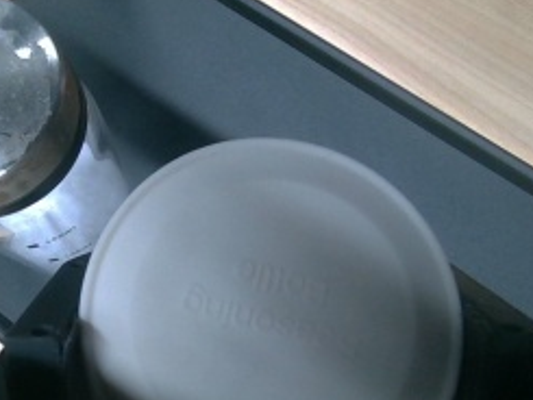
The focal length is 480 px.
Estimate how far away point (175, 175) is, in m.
0.087
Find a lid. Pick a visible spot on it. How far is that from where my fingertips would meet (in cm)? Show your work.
Where the fingertips would meet: at (243, 275), depth: about 11.2 cm
Lid: at (268, 311), depth: about 7.9 cm
Forward = object depth - fingertip depth = 7.9 - 11.2 = -3.3 cm
Right of the fingertips: about 0.2 cm
Down from the fingertips: about 0.4 cm
Distance = sqrt(forward^2 + right^2 + down^2) = sqrt((-3.3)^2 + 0.2^2 + 0.4^2) = 3.3 cm
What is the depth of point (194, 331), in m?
0.079
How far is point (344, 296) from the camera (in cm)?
7.9
